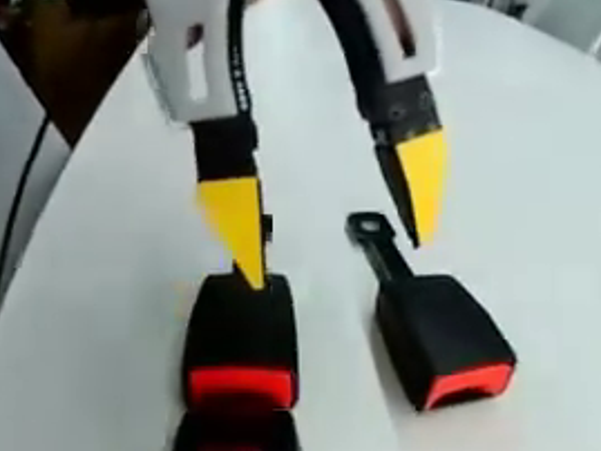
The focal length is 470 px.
From where this photo was taken, how far away is pixel column 485, row 315? Answer: ~216 mm
From where this photo was taken, how far away is pixel column 32, row 240? Answer: ~297 mm
From where this photo was taken, how far away is pixel column 588, row 45? Answer: ~1207 mm
From where this photo was taken, how far away is pixel column 514, row 141? Answer: ~478 mm
From where this photo was taken, how far away is pixel column 595, row 103? Answer: ~692 mm
From where this photo was taken, how far away is pixel column 331, row 367? Answer: ~222 mm
